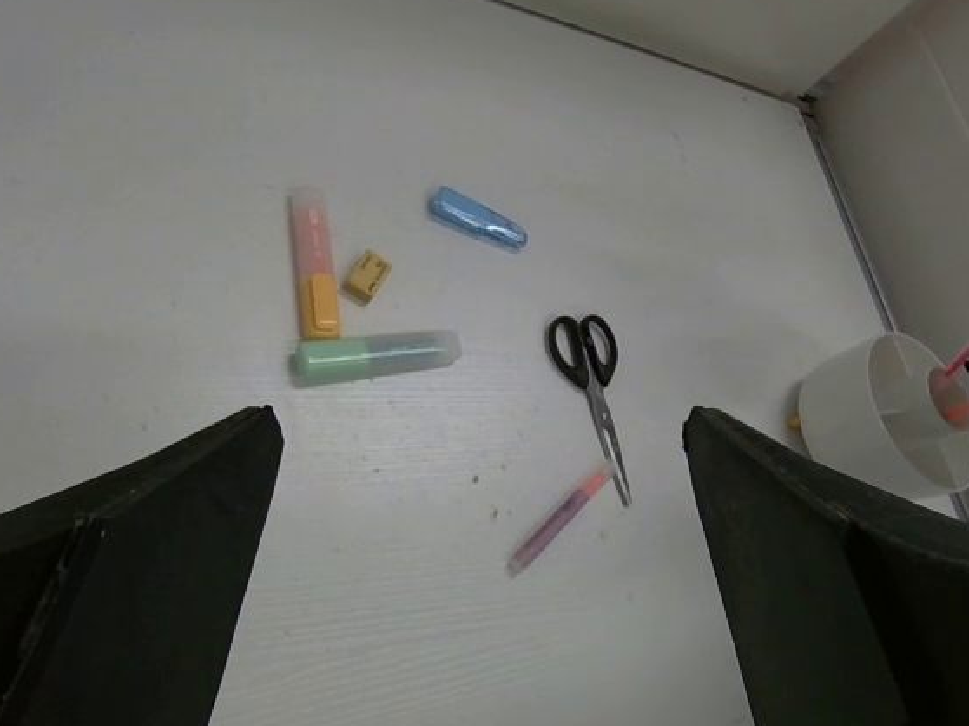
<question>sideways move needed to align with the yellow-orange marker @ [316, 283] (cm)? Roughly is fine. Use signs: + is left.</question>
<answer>12</answer>
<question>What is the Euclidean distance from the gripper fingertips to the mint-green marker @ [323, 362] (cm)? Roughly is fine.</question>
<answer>30</answer>
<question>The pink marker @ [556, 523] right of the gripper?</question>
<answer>yes</answer>
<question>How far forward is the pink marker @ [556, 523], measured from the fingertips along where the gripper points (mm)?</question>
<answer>123</answer>
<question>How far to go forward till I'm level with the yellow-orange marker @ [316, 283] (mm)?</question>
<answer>236</answer>
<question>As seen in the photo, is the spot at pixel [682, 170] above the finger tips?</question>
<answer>yes</answer>
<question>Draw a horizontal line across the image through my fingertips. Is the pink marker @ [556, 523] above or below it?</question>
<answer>below</answer>
